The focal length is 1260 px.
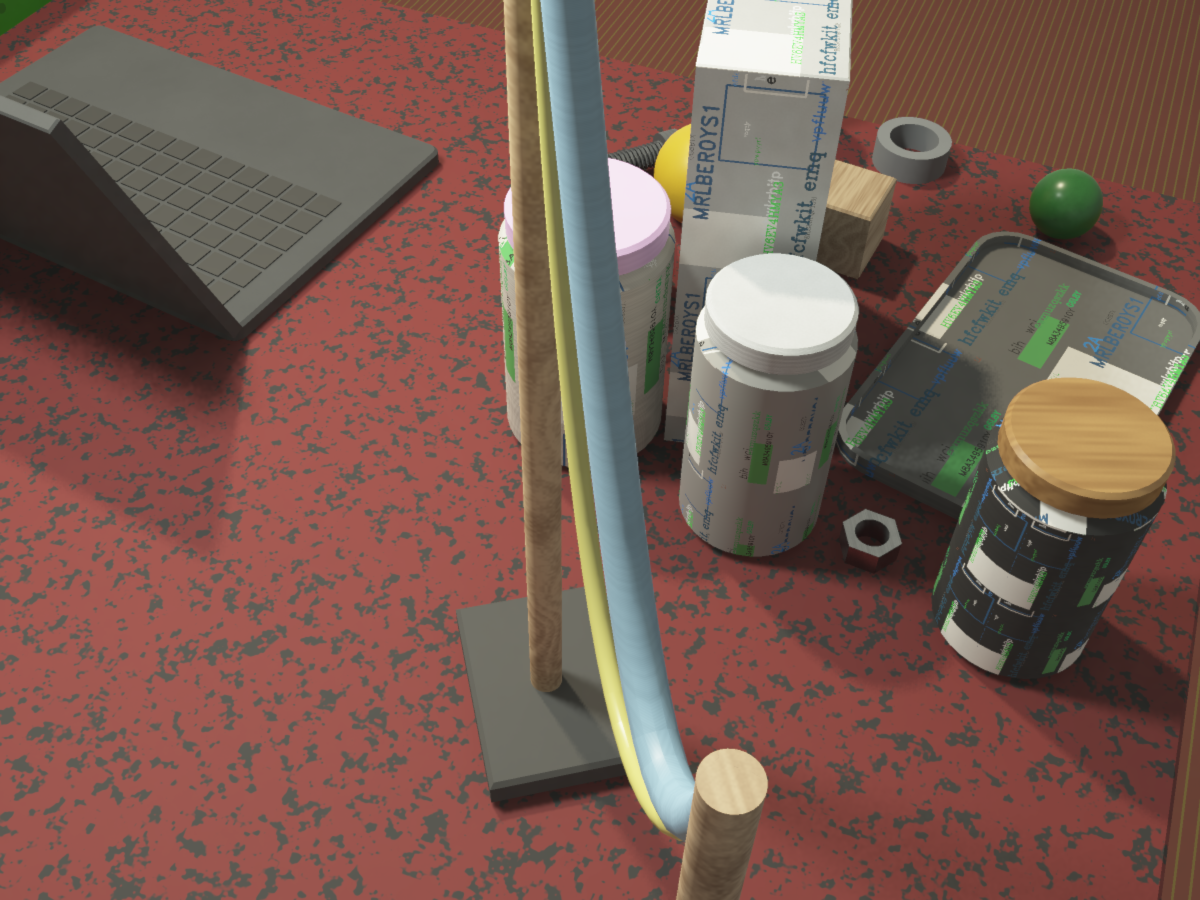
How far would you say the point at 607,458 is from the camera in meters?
0.298

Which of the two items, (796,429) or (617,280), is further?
(796,429)

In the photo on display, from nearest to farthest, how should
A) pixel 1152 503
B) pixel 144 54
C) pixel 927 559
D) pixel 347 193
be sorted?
pixel 1152 503 < pixel 927 559 < pixel 347 193 < pixel 144 54

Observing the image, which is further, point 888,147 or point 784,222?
point 888,147

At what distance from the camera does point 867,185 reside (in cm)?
74.4

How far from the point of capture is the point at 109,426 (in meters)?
0.666

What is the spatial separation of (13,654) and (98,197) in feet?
0.698

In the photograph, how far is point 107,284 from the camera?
736 millimetres

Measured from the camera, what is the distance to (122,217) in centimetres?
59.4

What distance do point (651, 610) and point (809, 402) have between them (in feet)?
0.806

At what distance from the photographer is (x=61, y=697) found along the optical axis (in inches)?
21.94

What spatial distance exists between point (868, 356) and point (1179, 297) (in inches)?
7.55

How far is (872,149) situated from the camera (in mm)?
849

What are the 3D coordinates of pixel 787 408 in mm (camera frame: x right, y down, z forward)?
(79, -18, 533)

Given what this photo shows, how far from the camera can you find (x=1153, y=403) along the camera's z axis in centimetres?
68.9

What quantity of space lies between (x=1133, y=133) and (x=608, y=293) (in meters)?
2.487

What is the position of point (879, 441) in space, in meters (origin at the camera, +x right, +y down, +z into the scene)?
(0.148, -0.004, 0.666)
